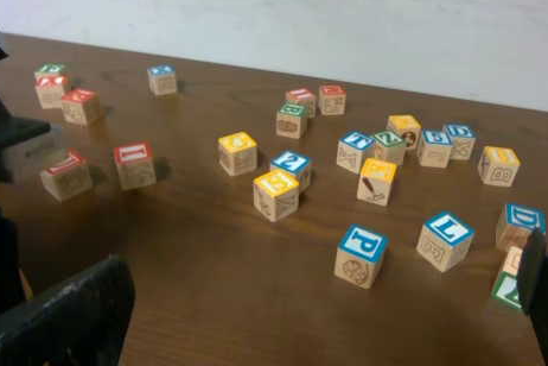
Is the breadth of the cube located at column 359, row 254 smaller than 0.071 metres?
yes
